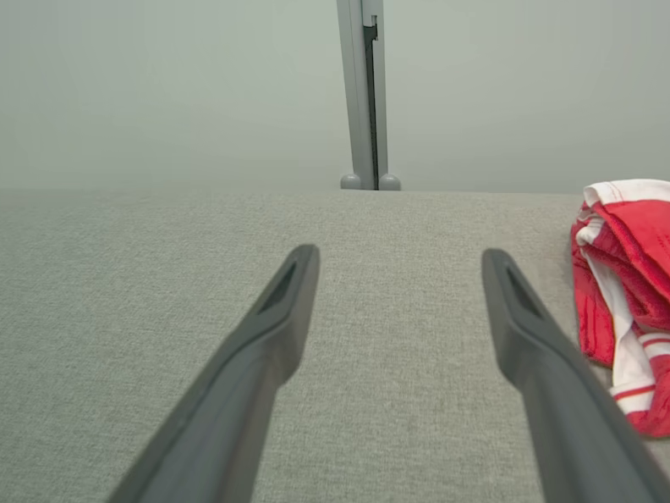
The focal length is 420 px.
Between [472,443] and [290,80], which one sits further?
[290,80]

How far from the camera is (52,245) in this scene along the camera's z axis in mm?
410

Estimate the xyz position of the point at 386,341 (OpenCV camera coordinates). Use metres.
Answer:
(0.033, 0.057, 0.264)

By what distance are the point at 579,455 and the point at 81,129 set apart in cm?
96.4

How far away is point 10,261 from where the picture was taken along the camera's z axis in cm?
39.6

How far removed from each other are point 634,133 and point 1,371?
781 millimetres

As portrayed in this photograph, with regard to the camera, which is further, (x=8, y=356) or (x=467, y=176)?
(x=467, y=176)

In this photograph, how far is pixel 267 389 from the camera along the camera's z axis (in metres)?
0.079

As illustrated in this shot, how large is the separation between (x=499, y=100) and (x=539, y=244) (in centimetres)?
37.0

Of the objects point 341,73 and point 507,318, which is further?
point 341,73

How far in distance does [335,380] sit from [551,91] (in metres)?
0.565

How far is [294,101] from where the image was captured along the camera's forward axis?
0.696 metres

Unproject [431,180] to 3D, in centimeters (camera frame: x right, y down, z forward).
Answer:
(17.2, -12.7, 72.1)

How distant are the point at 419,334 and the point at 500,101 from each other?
493 millimetres

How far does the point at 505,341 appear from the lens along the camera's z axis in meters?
0.083

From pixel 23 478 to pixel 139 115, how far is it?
2.255 feet

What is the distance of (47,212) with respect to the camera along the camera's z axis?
1.589 ft

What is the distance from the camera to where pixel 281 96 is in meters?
0.697

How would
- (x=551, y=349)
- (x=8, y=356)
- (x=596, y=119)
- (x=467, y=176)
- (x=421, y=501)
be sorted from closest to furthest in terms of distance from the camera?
(x=551, y=349), (x=421, y=501), (x=8, y=356), (x=596, y=119), (x=467, y=176)

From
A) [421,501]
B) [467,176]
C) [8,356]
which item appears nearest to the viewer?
[421,501]

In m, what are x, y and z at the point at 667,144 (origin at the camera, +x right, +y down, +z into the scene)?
(0.525, -0.171, 0.574)

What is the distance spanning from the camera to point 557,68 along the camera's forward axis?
0.559 meters

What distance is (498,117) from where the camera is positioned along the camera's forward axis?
24.56 inches
